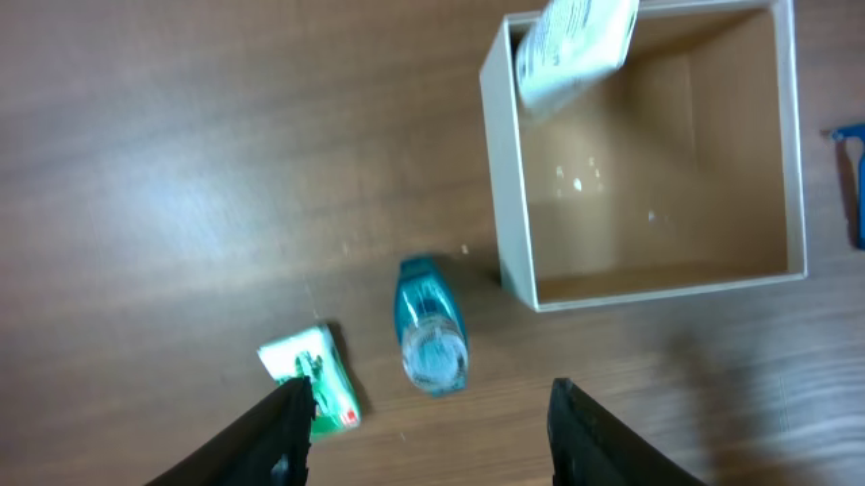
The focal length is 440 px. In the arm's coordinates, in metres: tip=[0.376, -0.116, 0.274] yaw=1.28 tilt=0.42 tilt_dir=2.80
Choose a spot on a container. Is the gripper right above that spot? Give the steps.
Container: at (646, 182)
Going straight down, the gripper lands at: (425, 292)
Gap right in the image: about 0.193 m
Gap up in the image: about 0.078 m
Image right, in the arm's axes = (cos(yaw), sin(yaw)) = (cos(1.28), sin(1.28)) = (0.287, 0.958)
Image up, in the arm's axes = (-sin(yaw), cos(yaw)) = (-0.958, 0.287)
Move = gap right * image right + gap up * image up = 0.193 * (0.287, 0.958) + 0.078 * (-0.958, 0.287) = (-0.019, 0.207) m
Target = tip + move = (0.376, -0.116) + (-0.019, 0.207) = (0.357, 0.091) m
Distance to move = sqrt((-0.019)^2 + 0.207^2) = 0.208 m
Lined up (within 0.02 m)? 0.208 >= 0.02, so no
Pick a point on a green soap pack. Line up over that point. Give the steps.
Green soap pack: at (302, 355)
Going straight down, the gripper lands at: (425, 292)
Gap right in the image: about -0.099 m
Gap up in the image: about -0.067 m
Image right, in the arm's axes = (cos(yaw), sin(yaw)) = (cos(1.28), sin(1.28)) = (0.287, 0.958)
Image up, in the arm's axes = (-sin(yaw), cos(yaw)) = (-0.958, 0.287)
Move = gap right * image right + gap up * image up = -0.099 * (0.287, 0.958) + (-0.067) * (-0.958, 0.287) = (0.036, -0.114) m
Target = tip + move = (0.376, -0.116) + (0.036, -0.114) = (0.412, -0.230) m
Distance to move = sqrt(0.036^2 + (-0.114)^2) = 0.120 m
Lined up to begin with (within 0.02 m)? 0.120 >= 0.02, so no
